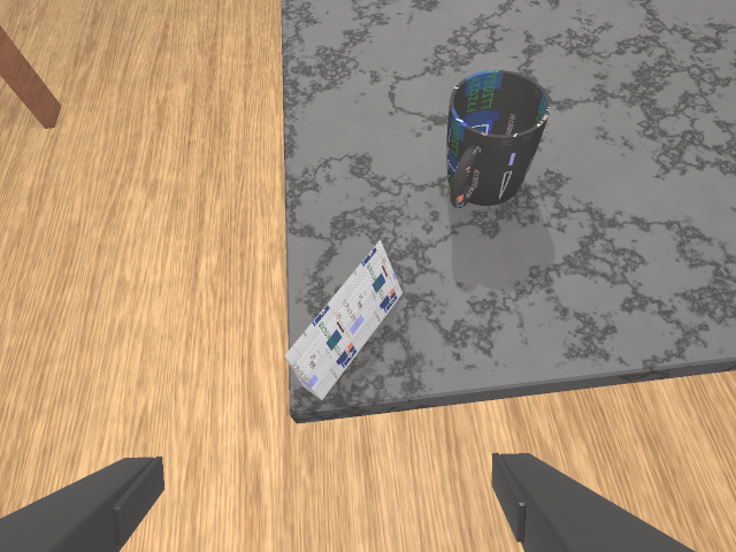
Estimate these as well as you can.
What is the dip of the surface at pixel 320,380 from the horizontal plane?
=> around 73°
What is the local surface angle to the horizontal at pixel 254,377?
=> around 0°
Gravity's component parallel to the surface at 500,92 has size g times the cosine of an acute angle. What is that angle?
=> around 1°
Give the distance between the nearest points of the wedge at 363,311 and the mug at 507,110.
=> around 0.07 metres
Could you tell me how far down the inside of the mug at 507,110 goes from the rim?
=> around 0.08 metres
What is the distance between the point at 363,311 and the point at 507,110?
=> around 0.21 metres
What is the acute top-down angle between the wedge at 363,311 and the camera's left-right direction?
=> around 54°
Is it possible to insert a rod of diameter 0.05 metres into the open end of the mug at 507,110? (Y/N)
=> Y
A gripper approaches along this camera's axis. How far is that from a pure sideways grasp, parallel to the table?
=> around 60°
